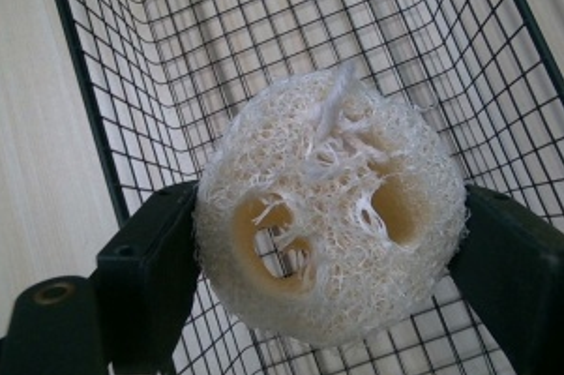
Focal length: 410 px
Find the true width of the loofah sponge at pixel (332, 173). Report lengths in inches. About 2.0 in.
